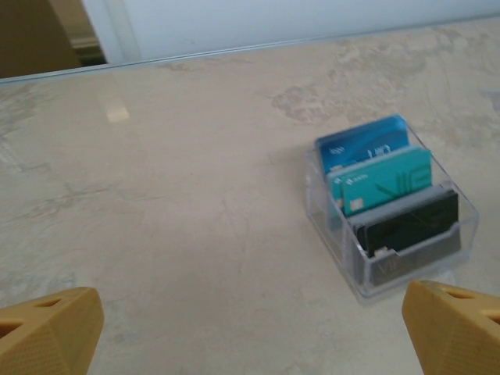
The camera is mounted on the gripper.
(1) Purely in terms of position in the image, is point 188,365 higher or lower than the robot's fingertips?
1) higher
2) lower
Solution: 2
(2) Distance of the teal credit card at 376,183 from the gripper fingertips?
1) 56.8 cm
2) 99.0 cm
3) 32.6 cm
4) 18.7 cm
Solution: 4
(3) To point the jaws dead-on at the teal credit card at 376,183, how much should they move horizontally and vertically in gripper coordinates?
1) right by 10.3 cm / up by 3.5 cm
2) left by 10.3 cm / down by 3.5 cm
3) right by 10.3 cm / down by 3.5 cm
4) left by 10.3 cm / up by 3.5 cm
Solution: 3
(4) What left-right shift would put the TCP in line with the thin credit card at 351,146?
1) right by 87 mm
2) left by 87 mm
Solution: 1
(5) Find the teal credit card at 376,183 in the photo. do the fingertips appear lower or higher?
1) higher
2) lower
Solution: 2
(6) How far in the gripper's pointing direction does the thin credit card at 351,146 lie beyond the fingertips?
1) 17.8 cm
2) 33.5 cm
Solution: 1
